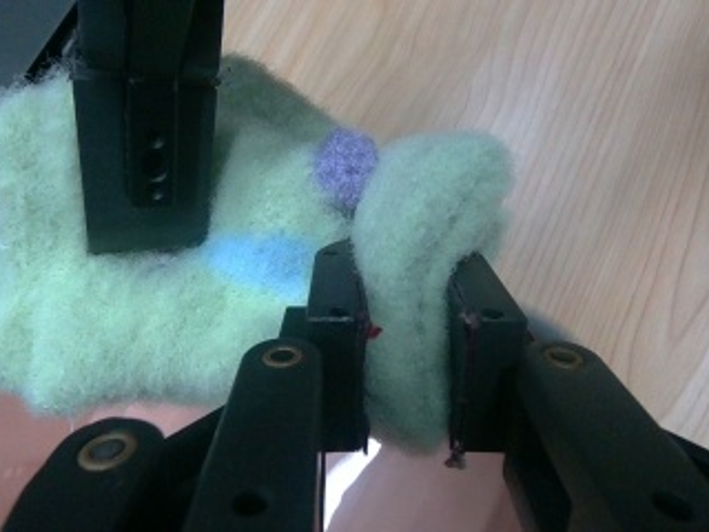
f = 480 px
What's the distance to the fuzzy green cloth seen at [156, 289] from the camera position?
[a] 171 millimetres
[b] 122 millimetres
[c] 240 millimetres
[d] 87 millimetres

[d] 87 millimetres

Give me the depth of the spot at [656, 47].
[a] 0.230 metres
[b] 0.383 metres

[a] 0.230 metres

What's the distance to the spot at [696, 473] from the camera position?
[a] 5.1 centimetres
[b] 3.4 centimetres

[a] 5.1 centimetres

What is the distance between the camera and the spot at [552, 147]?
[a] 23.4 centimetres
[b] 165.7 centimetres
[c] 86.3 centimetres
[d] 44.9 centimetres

[a] 23.4 centimetres

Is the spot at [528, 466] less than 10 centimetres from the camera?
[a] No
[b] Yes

[b] Yes

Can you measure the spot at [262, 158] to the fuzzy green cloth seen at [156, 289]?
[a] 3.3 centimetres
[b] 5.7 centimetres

[a] 3.3 centimetres

